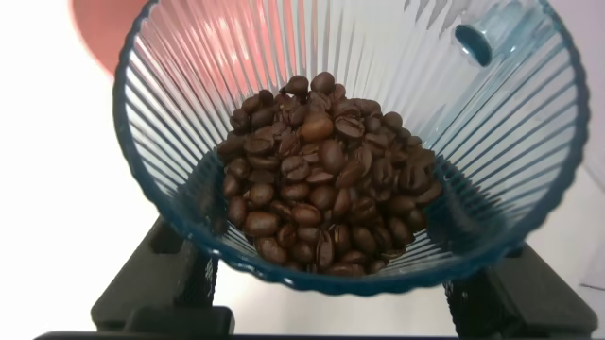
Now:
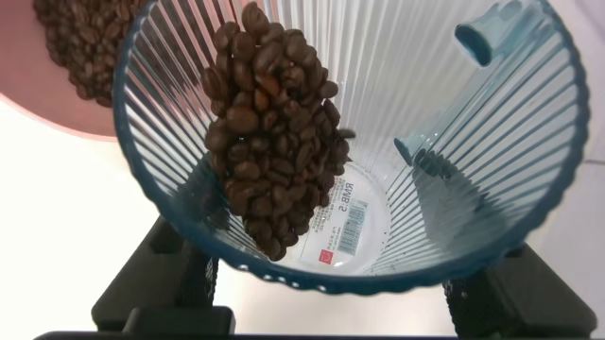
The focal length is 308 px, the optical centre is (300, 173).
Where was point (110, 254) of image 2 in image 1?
[113, 213]
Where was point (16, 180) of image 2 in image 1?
[72, 127]
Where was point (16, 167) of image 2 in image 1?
[77, 118]
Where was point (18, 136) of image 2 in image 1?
[89, 97]
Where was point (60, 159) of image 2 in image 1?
[110, 121]
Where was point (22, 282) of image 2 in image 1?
[34, 212]
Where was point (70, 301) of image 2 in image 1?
[62, 246]
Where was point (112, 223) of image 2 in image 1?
[127, 185]
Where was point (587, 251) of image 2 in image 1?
out of view
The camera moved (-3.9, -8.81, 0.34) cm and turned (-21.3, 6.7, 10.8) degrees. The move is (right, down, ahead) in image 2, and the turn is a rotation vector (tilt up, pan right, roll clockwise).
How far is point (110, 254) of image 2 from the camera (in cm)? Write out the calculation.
In image 1: (113, 213)
Lens distortion: small
With the camera's turn undone = (113, 213) rotated by (21.3, -6.7, -10.8) degrees = (61, 137)
Parallax in y = 137 - 254 = -117 px
Pixels from centre = 137 - 173 = -36 px
Depth = (focal length · move down - pixels from centre · move ahead) / parallax = (308 · (-8.81) - (-36) · 0.34) / (-117) = (-2713.48 - (-12.24)) / (-117) = -2701.24 / (-117) = 23.1 cm
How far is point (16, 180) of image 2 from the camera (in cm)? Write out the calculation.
In image 1: (72, 127)
Lens distortion: small
With the camera's turn undone = (72, 127) rotated by (21.3, -6.7, -10.8) degrees = (-39, 46)
Parallax in y = 46 - 180 = -134 px
Pixels from centre = 46 - 173 = -127 px
Depth = (focal length · move down - pixels from centre · move ahead) / parallax = (308 · (-8.81) - (-127) · 0.34) / (-134) = (-2713.48 - (-43.18)) / (-134) = -2670.3 / (-134) = 19.9 cm
